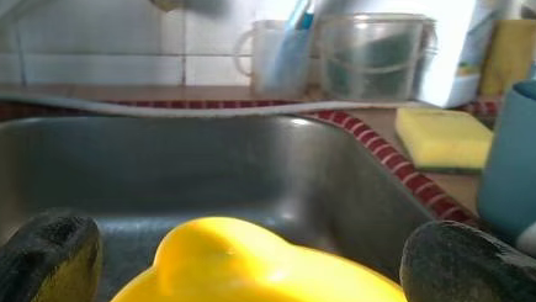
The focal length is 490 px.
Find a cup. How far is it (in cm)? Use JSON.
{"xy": [277, 73], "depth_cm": 56.4}
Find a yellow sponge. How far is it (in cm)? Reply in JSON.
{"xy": [444, 141], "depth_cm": 41.5}
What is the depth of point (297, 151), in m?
0.568
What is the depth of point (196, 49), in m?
0.603
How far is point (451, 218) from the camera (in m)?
0.362
